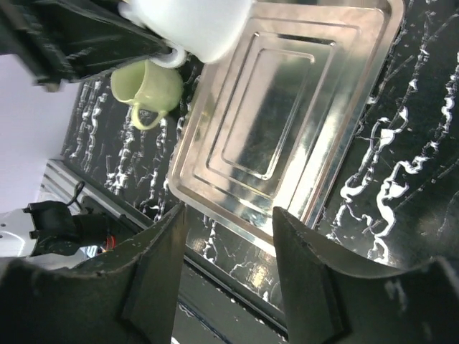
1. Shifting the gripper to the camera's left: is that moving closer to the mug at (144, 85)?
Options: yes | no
yes
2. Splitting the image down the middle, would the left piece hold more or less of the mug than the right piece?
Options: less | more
more
